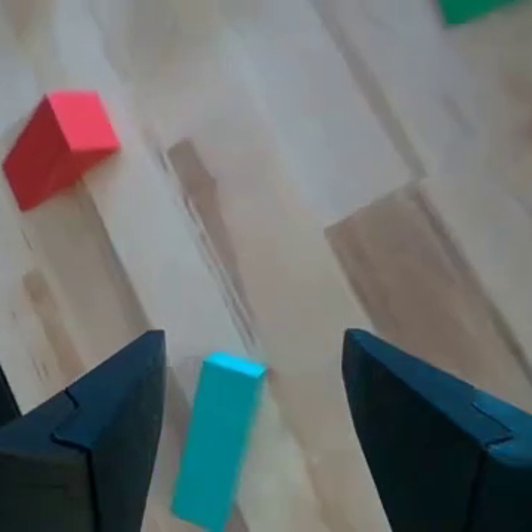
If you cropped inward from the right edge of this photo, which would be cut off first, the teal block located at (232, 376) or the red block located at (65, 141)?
The teal block
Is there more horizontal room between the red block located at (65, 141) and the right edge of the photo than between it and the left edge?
Yes
